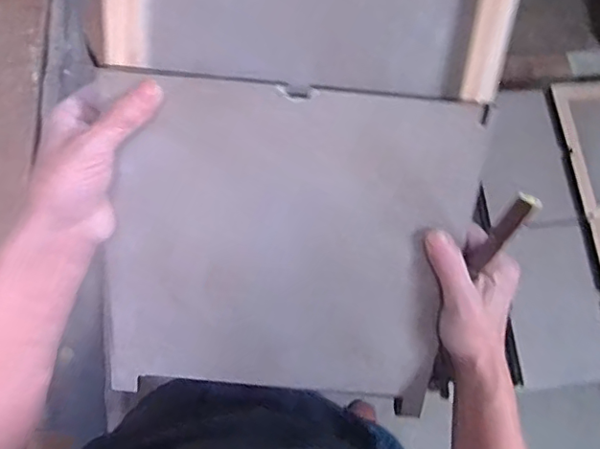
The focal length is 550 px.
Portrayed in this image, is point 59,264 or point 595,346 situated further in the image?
point 595,346

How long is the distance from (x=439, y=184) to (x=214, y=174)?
169 millimetres

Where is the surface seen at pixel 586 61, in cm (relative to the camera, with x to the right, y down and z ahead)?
(78.3, -44.7, 148.7)

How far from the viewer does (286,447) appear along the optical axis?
1.574 feet

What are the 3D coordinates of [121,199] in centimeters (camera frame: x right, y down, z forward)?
(-13.2, -1.9, 40.1)

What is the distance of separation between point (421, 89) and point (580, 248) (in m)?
0.740

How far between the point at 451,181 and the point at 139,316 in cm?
26.8

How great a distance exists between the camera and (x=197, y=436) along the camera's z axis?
45.4 centimetres

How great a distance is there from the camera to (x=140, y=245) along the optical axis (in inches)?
16.50

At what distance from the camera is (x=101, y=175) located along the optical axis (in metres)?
0.369

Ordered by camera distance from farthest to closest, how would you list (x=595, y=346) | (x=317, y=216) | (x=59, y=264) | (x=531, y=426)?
(x=531, y=426) > (x=595, y=346) > (x=317, y=216) > (x=59, y=264)

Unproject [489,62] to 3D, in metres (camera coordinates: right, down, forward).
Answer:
(0.136, -0.116, 0.388)

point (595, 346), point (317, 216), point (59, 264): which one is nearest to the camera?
point (59, 264)

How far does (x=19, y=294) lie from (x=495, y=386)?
36.5 cm

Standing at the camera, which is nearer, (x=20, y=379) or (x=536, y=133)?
(x=20, y=379)

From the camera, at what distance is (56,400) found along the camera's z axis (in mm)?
788

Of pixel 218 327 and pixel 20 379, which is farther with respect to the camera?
pixel 218 327

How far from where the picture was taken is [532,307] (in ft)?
3.480

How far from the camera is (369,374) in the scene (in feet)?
1.618

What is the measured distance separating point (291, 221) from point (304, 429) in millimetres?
208

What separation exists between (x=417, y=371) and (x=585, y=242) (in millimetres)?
653

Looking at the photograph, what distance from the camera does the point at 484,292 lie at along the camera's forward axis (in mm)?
451

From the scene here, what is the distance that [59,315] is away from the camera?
1.313 ft
